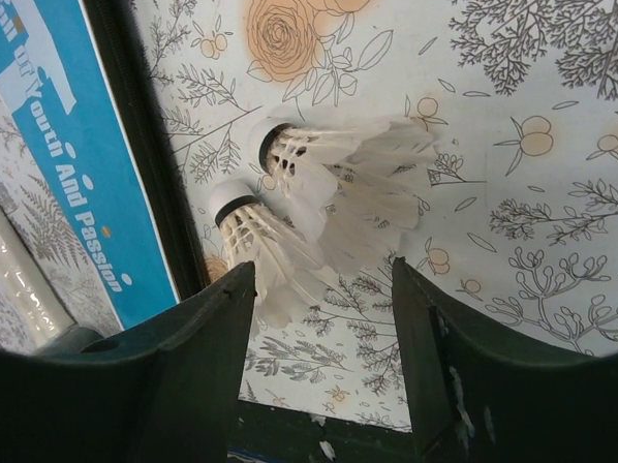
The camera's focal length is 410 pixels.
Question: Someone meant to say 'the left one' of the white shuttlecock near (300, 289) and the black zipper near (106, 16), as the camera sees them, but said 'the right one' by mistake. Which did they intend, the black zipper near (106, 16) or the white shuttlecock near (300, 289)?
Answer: the black zipper

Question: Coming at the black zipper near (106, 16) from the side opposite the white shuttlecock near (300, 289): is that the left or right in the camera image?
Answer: left

